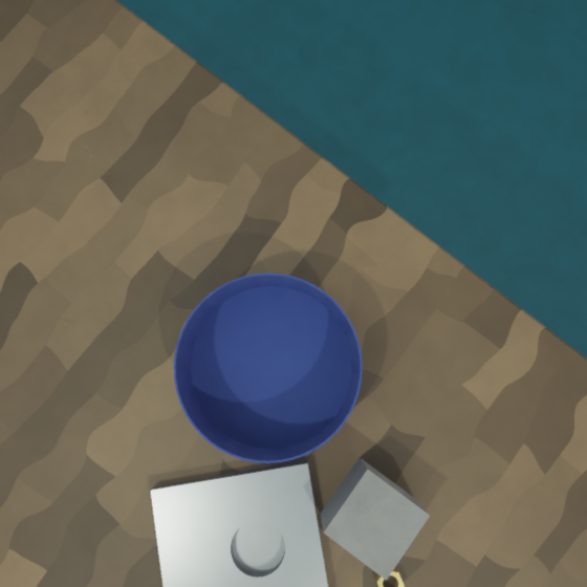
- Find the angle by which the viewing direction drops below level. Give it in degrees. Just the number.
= 83
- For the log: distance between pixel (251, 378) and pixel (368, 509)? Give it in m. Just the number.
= 0.12
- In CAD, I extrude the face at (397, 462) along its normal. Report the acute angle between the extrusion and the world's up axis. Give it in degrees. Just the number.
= 0
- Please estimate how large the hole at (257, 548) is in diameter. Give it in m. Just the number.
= 0.04
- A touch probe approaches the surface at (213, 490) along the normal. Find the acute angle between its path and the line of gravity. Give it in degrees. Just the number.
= 0
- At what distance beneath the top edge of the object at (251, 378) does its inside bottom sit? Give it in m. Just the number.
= 0.05
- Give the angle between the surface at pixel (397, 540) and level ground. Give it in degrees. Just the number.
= 0
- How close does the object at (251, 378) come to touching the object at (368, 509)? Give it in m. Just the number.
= 0.03
